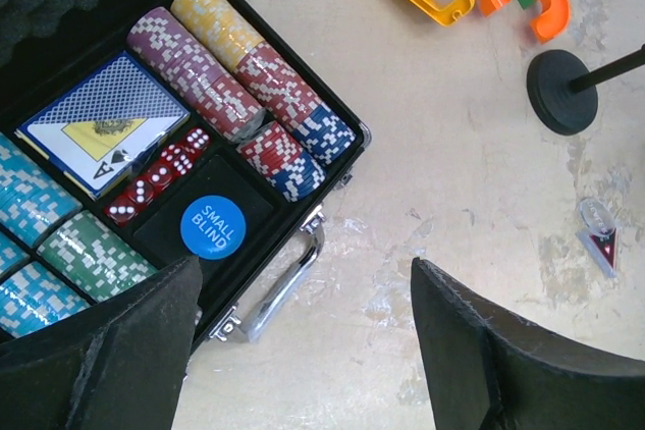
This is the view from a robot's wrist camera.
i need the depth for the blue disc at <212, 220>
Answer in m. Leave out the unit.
0.341

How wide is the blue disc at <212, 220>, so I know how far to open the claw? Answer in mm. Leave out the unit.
49

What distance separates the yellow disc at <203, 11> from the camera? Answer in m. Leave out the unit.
0.333

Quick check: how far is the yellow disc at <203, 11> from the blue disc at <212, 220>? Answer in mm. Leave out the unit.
160

